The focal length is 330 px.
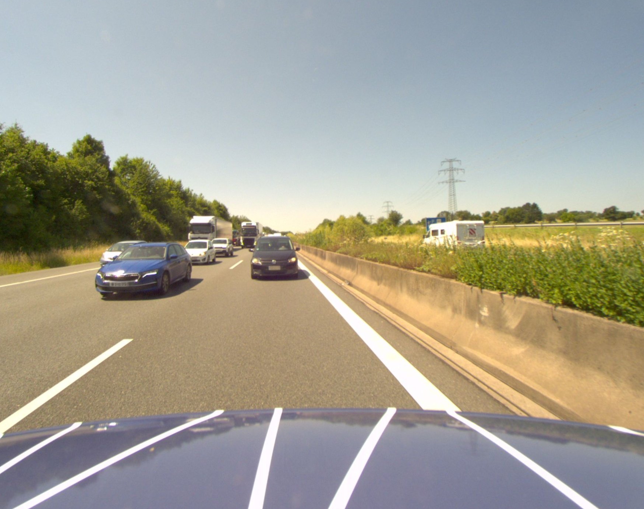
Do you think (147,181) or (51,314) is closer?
(51,314)

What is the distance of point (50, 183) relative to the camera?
26.2 meters

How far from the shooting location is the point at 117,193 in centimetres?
4022

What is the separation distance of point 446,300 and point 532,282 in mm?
1410

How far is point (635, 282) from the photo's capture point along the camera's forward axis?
3016mm

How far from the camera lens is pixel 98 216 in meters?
34.8

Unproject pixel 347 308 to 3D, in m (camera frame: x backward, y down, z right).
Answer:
(-7.85, 1.21, 0.51)

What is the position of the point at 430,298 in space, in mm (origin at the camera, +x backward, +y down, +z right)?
(-5691, 693, 1675)

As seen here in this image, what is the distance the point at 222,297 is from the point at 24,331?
4.47 m

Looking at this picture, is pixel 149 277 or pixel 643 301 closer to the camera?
pixel 643 301

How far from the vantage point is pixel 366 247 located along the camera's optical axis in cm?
1282

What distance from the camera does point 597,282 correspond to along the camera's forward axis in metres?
3.14

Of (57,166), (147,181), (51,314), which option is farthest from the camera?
(147,181)

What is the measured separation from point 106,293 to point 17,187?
1656 cm

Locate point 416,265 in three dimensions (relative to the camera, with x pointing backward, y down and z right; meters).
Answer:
(-7.11, 0.20, 1.83)

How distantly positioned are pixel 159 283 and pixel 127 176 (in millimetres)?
52989

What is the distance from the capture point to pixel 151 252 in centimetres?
965

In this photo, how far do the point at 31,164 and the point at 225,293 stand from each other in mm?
28011

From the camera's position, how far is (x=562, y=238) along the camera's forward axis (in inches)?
1246

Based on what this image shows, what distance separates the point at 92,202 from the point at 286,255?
3035cm

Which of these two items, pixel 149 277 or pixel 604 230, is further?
pixel 604 230

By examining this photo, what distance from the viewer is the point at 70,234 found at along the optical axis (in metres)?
27.5

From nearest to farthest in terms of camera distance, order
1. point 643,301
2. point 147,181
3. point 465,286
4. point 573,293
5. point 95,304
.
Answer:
1. point 643,301
2. point 573,293
3. point 465,286
4. point 95,304
5. point 147,181
